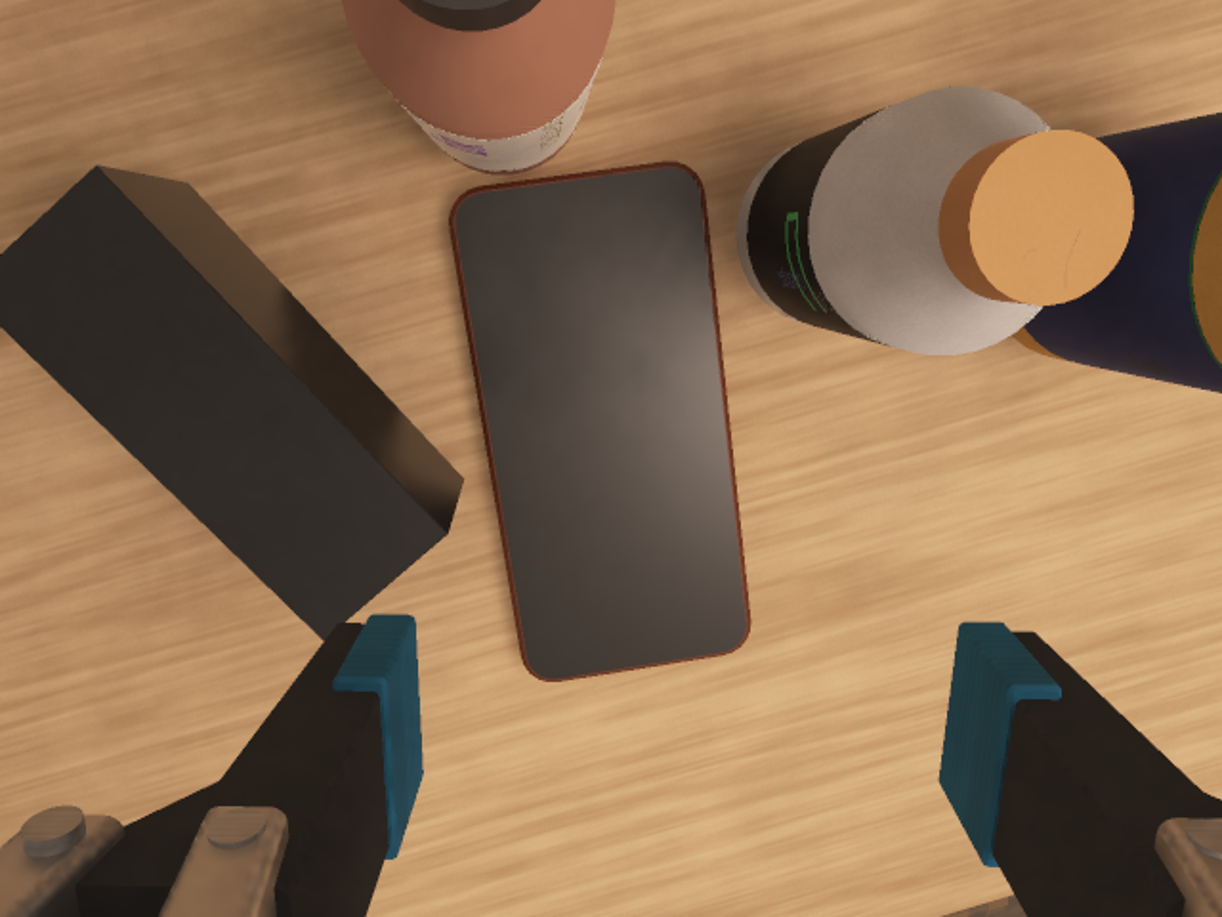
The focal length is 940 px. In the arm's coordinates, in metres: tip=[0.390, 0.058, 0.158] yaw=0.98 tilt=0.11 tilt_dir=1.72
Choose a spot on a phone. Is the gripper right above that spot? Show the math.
Phone: at (606, 417)
Spot straight below the gripper: (595, 438)
Gap right in the image: about 0.003 m
Gap up in the image: about 0.007 m
Image right, in the arm's axes = (cos(yaw), sin(yaw)) = (cos(0.98), sin(0.98)) = (0.557, 0.830)
Image up, in the arm's axes = (-sin(yaw), cos(yaw)) = (-0.830, 0.557)
Move = gap right * image right + gap up * image up = 0.003 * (0.557, 0.830) + 0.007 * (-0.830, 0.557) = (-0.004, 0.006) m
Target = tip + move = (0.390, 0.058) + (-0.004, 0.006) = (0.386, 0.064) m
Distance to move = sqrt((-0.004)^2 + 0.006^2) = 0.007 m
Lined up (within 0.02 m)? 0.007 < 0.02, so yes
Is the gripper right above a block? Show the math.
Block: at (226, 390)
Spot straight below the gripper: (595, 438)
Gap right in the image: about -0.094 m
Gap up in the image: about 0.022 m
Image right, in the arm's axes = (cos(yaw), sin(yaw)) = (cos(0.98), sin(0.98)) = (0.557, 0.830)
Image up, in the arm's axes = (-sin(yaw), cos(yaw)) = (-0.830, 0.557)
Move = gap right * image right + gap up * image up = -0.094 * (0.557, 0.830) + 0.022 * (-0.830, 0.557) = (-0.071, -0.066) m
Target = tip + move = (0.390, 0.058) + (-0.071, -0.066) = (0.319, -0.008) m
Distance to move = sqrt((-0.071)^2 + (-0.066)^2) = 0.097 m
Lined up (within 0.02 m)? 0.097 >= 0.02, so no
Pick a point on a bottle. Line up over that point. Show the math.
Bottle: at (934, 222)
Spot straight below the gripper: (595, 438)
Gap right in the image: about 0.056 m
Gap up in the image: about 0.063 m
Image right, in the arm's axes = (cos(yaw), sin(yaw)) = (cos(0.98), sin(0.98)) = (0.557, 0.830)
Image up, in the arm's axes = (-sin(yaw), cos(yaw)) = (-0.830, 0.557)
Move = gap right * image right + gap up * image up = 0.056 * (0.557, 0.830) + 0.063 * (-0.830, 0.557) = (-0.021, 0.082) m
Target = tip + move = (0.390, 0.058) + (-0.021, 0.082) = (0.369, 0.140) m
Distance to move = sqrt((-0.021)^2 + 0.082^2) = 0.085 m
Lined up already (within 0.02 m)? 0.085 >= 0.02, so no
